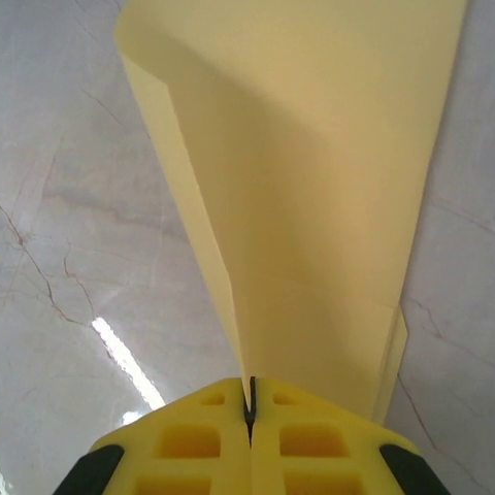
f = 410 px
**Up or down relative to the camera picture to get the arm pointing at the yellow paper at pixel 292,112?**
up

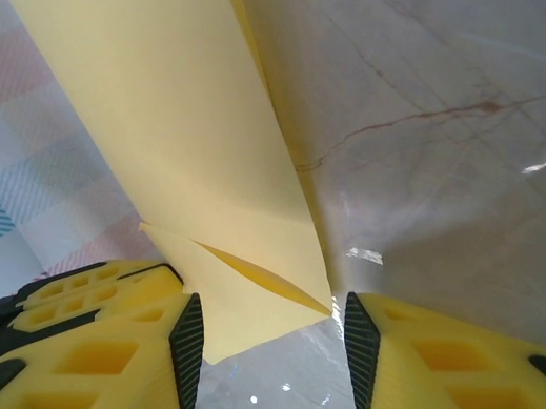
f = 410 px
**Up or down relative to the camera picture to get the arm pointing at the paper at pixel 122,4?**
up

